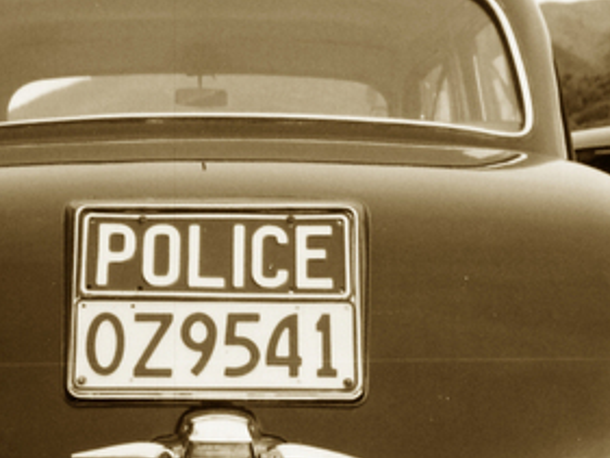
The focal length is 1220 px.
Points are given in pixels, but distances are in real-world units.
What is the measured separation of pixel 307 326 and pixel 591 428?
0.49 meters

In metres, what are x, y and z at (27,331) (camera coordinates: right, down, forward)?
(-0.44, 0.16, 1.93)

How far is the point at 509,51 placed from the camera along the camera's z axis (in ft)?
9.01

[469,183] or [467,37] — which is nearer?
[469,183]

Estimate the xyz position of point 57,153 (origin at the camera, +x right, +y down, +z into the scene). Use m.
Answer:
(-0.46, -0.14, 2.26)

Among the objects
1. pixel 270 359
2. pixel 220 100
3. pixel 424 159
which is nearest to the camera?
pixel 270 359

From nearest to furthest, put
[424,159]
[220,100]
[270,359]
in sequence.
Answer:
1. [270,359]
2. [424,159]
3. [220,100]

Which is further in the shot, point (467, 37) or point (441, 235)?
point (467, 37)

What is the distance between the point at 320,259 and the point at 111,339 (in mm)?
361

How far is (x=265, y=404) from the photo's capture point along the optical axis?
1899 millimetres

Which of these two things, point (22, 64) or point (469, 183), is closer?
point (469, 183)

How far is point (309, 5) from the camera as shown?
2.79 m

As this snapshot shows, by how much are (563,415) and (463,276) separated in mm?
276

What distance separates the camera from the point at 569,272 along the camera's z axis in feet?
6.79

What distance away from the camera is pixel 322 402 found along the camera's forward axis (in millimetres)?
1922

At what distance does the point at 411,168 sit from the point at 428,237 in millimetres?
200

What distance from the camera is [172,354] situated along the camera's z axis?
6.23 ft

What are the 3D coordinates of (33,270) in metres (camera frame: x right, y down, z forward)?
(-0.44, 0.07, 1.96)

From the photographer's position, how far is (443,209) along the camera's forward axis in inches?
82.8

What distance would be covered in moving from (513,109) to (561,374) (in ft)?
2.80

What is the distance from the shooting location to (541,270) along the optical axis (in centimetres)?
206

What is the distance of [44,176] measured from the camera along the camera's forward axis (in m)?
2.11

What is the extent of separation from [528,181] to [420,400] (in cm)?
50
